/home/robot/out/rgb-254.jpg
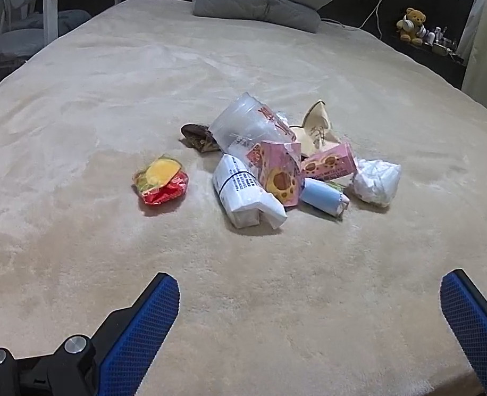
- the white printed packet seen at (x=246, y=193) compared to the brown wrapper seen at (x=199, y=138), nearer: The white printed packet
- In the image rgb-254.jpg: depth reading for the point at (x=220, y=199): 30 cm
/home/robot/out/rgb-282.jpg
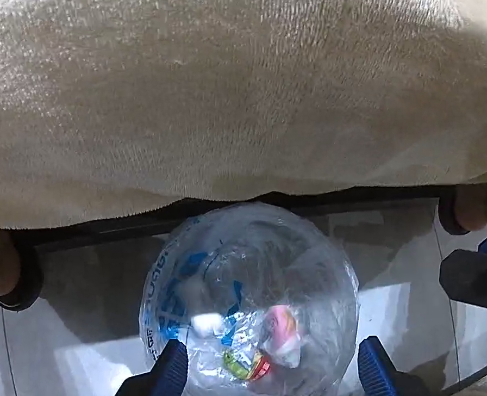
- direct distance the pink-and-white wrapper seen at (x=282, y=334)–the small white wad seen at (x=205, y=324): 11 cm
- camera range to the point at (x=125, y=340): 44 cm
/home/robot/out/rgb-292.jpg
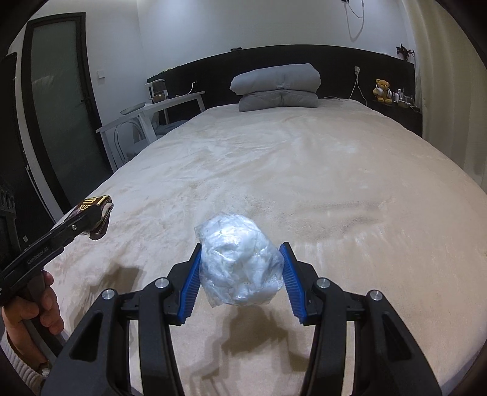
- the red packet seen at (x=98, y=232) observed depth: 16 cm
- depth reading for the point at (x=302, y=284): 8 cm
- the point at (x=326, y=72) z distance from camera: 132 cm
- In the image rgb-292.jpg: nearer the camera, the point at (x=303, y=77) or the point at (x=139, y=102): The point at (x=303, y=77)
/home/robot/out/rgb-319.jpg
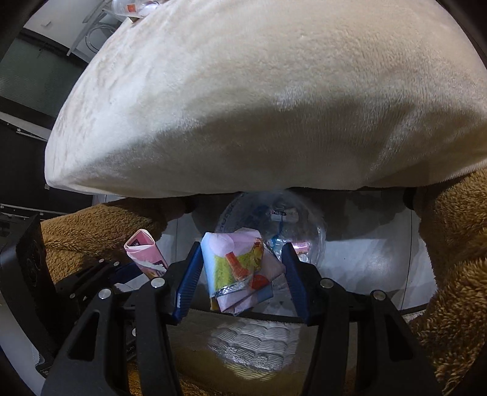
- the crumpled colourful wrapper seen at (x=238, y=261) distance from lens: 10 cm
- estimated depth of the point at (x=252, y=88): 9 cm
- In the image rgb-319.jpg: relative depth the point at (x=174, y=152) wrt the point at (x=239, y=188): -9 cm
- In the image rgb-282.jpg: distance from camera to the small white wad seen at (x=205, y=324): 45 cm
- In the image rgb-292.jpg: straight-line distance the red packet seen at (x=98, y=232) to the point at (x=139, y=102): 212 cm
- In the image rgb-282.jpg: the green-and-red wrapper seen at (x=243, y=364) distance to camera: 43 cm
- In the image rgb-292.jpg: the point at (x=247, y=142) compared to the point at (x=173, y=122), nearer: The point at (x=247, y=142)
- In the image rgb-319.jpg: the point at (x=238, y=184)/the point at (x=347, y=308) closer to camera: The point at (x=347, y=308)
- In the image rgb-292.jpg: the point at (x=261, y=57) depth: 138 cm
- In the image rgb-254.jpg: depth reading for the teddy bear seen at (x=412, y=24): 174 cm
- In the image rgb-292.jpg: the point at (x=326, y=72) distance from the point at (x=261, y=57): 63 cm
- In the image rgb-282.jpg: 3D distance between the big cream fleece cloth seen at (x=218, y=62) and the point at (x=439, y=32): 8 cm
